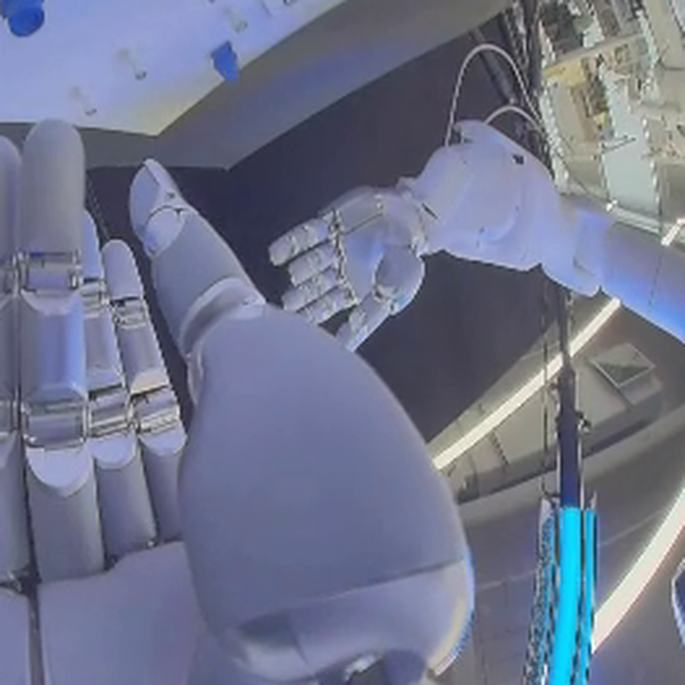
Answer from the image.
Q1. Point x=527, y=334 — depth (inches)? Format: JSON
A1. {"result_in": 58.6}

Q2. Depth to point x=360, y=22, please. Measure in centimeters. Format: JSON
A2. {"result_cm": 34.9}

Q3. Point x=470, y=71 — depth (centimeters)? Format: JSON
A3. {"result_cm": 69.5}

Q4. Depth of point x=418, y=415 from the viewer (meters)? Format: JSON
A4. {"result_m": 1.330}

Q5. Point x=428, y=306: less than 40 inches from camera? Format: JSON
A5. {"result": false}

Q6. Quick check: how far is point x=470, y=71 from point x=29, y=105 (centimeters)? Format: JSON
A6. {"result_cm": 81.8}

